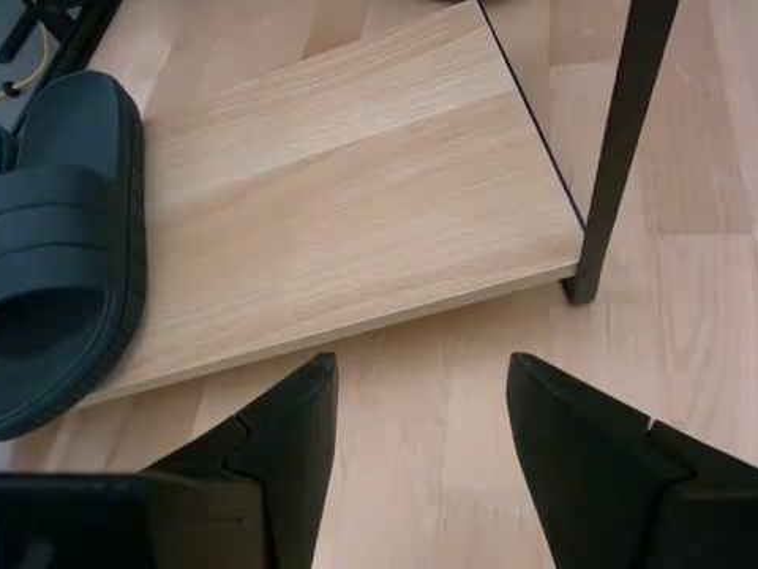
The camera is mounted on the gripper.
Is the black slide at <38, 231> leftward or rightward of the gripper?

From what I can see, left.

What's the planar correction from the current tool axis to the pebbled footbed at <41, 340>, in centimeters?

Shift 17.1 cm to the left and 5.5 cm down.

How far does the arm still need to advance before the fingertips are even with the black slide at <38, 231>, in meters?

0.144 m along the approach axis.

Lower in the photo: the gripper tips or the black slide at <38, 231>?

In the photo, the gripper tips appear lower than the black slide at <38, 231>.

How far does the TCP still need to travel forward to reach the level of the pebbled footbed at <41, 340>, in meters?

0.131 m from the fingertips.

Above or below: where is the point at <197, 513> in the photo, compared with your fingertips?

The point at <197, 513> appears below the fingertips in the photo.

